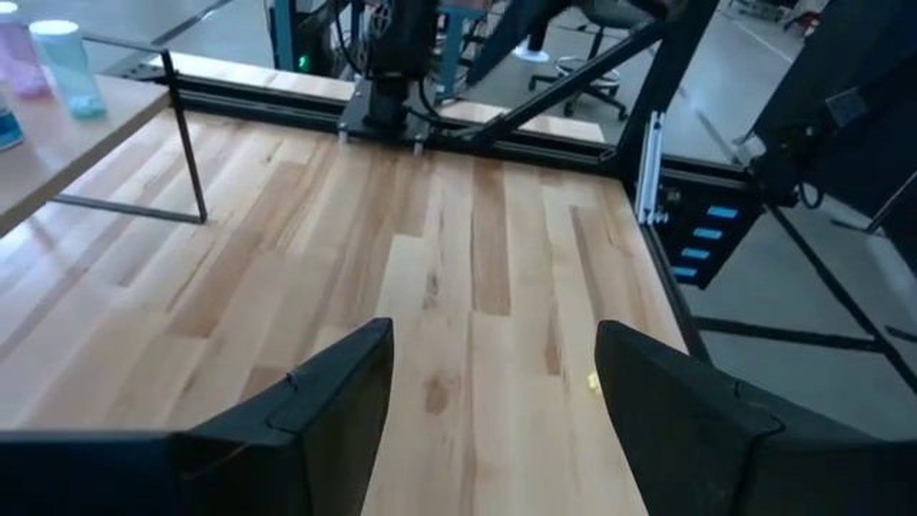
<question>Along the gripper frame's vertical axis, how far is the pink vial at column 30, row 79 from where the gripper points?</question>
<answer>Move 0.066 m up.</answer>
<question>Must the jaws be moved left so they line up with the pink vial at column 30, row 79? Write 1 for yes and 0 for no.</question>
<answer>1</answer>
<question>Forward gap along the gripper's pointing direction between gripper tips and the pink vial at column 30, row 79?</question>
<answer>0.276 m along the approach axis.</answer>
